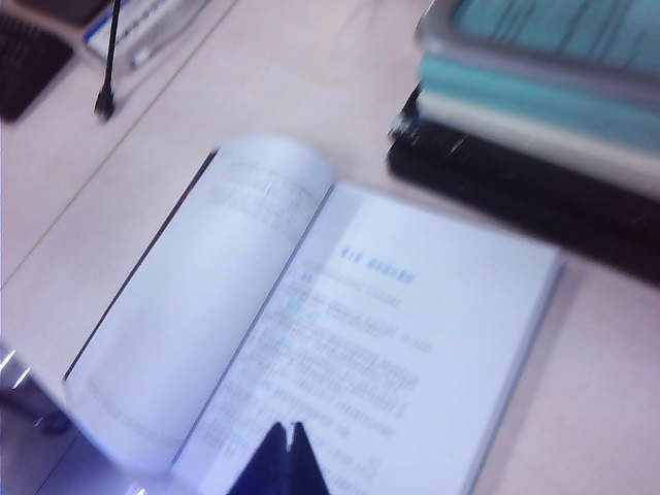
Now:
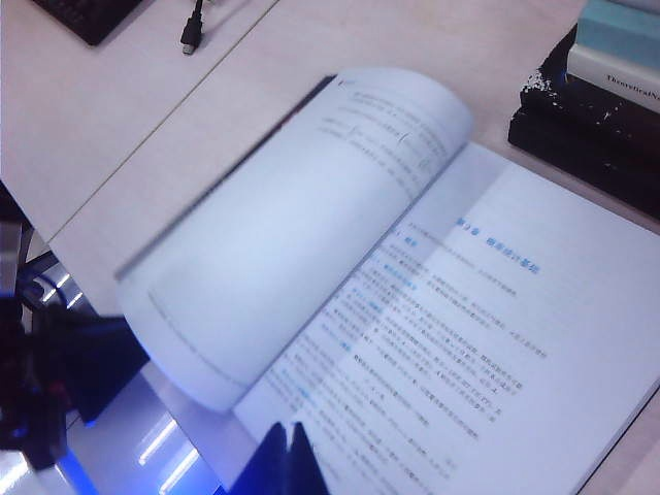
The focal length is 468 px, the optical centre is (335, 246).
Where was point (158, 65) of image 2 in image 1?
[74, 134]
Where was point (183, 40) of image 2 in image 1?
[96, 112]
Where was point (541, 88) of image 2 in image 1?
[403, 130]
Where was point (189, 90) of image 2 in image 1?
[106, 154]
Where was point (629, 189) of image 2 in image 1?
[485, 203]
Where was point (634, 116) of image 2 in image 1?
[478, 143]
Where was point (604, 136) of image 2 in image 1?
[458, 162]
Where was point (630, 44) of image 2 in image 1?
[461, 87]
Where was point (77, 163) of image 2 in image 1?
[3, 236]
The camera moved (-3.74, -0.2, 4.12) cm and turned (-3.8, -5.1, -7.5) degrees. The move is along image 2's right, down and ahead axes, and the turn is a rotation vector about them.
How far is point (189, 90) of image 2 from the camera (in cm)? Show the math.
Match in image 1: (106, 154)
Lens distortion: small
With the camera's turn undone = (106, 154) rotated by (3.8, 5.1, 7.5) degrees = (168, 99)
Parallax in x = 168 - 189 = -21 px
Pixels from centre = 168 - 335 = -167 px
Depth = (focal length * move right - pixels from centre * move ahead) / parallax = (468 * (-3.74) - (-167) * 4.12) / (-21) = (-1750.32 - (-688.04)) / (-21) = -1062.28 / (-21) = 50.6 cm
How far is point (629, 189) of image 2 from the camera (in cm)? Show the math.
Match in image 1: (485, 203)
Lens distortion: small
With the camera's turn undone = (485, 203) rotated by (3.8, 5.1, 7.5) degrees = (540, 193)
Parallax in x = 540 - 629 = -89 px
Pixels from centre = 540 - 335 = 205 px
Depth = (focal length * move right - pixels from centre * move ahead) / parallax = (468 * (-3.74) - 205 * 4.12) / (-89) = (-1750.32 - 844.6) / (-89) = -2594.92 / (-89) = 29.2 cm
